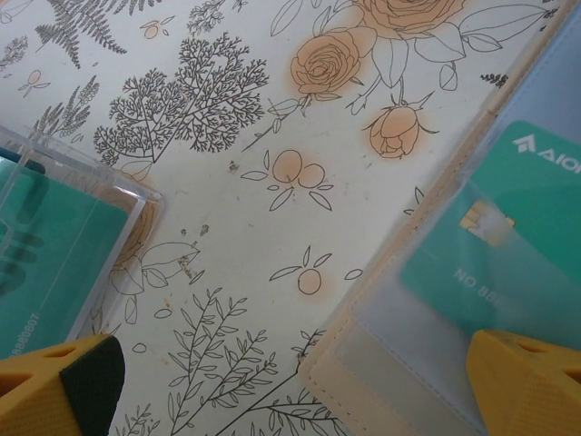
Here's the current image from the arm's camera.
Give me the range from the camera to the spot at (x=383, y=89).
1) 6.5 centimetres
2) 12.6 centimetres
2
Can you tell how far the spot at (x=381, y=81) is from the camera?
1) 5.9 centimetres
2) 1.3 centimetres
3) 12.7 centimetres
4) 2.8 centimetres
3
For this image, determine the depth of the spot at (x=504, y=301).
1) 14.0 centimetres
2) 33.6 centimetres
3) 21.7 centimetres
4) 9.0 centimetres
4
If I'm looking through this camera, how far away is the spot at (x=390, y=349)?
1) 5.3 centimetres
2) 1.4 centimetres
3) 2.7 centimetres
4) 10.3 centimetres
4
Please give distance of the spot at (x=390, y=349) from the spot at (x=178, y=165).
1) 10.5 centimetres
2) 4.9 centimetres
1
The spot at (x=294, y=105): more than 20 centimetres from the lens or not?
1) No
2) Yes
1
